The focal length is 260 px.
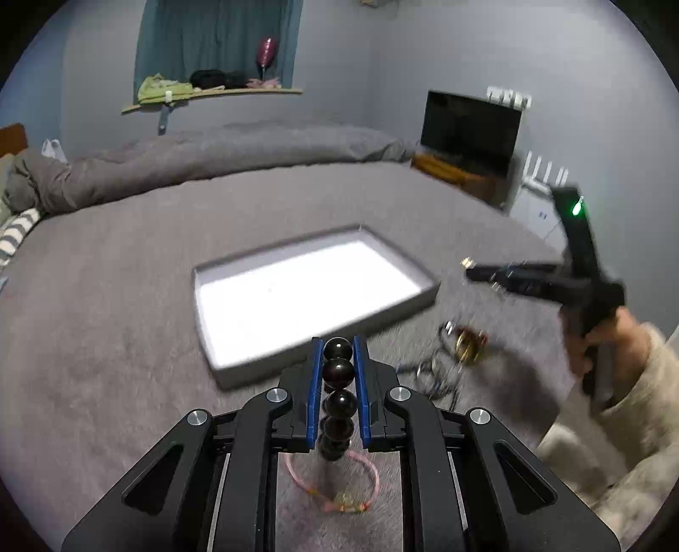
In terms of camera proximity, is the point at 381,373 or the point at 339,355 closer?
the point at 381,373

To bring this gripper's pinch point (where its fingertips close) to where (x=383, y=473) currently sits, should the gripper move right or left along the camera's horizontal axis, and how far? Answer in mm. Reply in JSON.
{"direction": "right", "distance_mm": 39}

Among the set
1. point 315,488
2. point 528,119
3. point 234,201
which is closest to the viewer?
point 315,488

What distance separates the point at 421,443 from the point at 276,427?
0.131 ft

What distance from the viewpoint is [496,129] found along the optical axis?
1.102 metres

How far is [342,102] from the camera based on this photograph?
213.5 cm

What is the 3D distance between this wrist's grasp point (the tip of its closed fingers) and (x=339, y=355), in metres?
0.015

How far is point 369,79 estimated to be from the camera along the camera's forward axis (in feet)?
6.812

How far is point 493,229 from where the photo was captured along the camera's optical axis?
58.1 cm

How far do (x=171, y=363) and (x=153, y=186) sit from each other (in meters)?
0.682

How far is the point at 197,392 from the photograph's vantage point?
0.697 ft

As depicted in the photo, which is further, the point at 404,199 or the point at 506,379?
the point at 404,199

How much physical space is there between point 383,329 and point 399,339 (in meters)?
0.022

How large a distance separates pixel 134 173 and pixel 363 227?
74.3cm

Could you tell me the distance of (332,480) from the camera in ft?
0.570

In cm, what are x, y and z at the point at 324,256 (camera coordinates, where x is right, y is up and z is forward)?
(-2.5, 4.0, 41.9)

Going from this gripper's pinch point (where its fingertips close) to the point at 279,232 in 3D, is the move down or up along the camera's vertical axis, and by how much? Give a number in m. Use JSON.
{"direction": "up", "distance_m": 0.127}

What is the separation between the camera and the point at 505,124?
1038 mm

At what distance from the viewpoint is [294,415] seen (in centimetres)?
7.0

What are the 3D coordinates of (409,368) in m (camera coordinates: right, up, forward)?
(0.074, -0.092, 0.258)

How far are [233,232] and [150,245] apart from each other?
0.176m

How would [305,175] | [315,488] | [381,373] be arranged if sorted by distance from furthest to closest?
[305,175] > [315,488] > [381,373]

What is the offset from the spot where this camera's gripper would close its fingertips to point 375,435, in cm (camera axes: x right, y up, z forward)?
(1.0, -0.7, -6.9)

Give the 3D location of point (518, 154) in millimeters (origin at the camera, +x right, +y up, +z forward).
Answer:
(1043, 738, 1133)

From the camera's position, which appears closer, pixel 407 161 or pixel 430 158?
pixel 407 161

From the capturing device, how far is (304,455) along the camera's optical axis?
0.182m

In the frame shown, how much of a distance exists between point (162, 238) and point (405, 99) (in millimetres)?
2226
